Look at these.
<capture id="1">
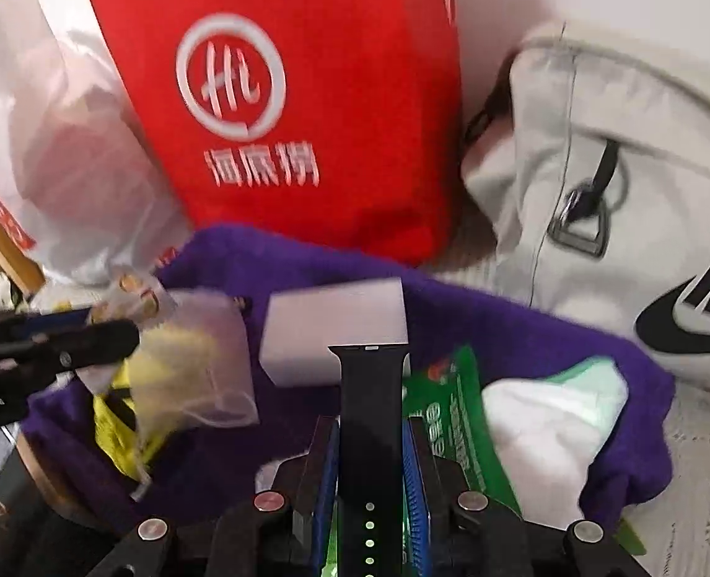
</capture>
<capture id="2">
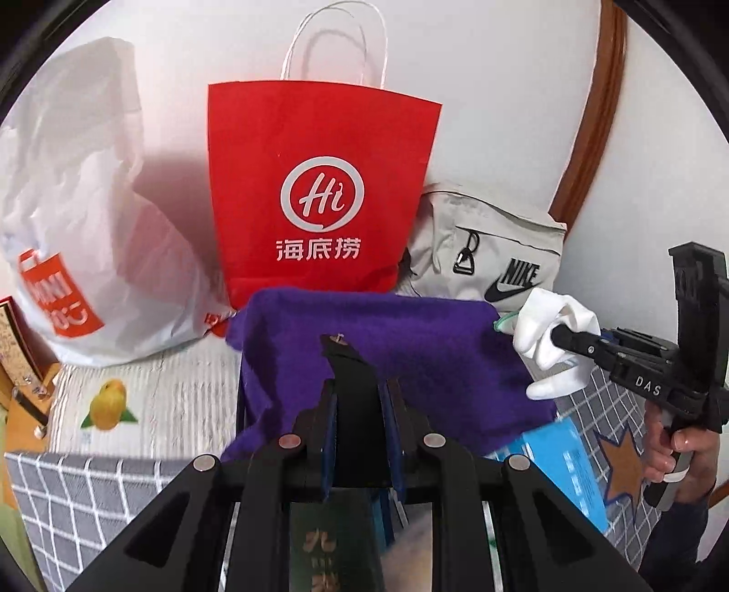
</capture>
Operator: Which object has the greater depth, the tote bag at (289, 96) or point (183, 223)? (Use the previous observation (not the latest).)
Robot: point (183, 223)
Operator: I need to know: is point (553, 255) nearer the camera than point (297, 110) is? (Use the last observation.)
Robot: no
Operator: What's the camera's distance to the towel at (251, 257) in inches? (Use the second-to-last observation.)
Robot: 11.2
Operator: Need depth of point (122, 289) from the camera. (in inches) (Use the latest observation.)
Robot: 6.8
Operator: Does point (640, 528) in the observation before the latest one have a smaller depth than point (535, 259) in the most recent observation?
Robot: yes
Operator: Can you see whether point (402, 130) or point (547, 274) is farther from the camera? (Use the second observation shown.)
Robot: point (547, 274)
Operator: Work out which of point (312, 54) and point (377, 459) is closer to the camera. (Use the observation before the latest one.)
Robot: point (377, 459)
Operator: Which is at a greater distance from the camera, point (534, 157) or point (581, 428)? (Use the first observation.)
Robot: point (534, 157)
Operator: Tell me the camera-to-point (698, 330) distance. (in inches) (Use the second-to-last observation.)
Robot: 5.6
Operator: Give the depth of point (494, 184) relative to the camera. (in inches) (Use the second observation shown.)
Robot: 18.4
